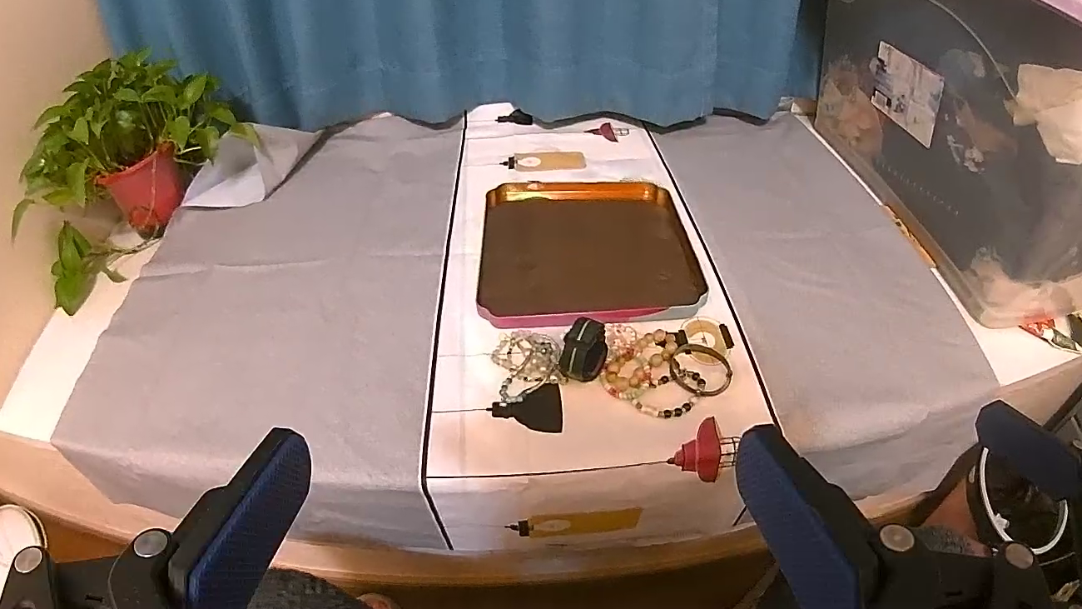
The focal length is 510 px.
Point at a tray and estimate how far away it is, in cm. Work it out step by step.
Pixel: (565, 252)
Endpoints: (480, 257), (691, 246)
Apparent span = √((691 - 480)² + (257 - 246)²) = 211 px
Real span ≈ 26.4 cm
Distance from the camera = focal length · real span / apparent span = 510 · 26.4 / 211 = 63.8 cm
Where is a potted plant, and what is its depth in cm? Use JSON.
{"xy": [131, 132], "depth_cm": 60.0}
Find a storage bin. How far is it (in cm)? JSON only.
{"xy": [930, 113], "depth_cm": 51.4}
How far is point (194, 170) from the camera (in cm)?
73.5
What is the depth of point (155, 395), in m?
0.479
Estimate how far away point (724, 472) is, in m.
0.422
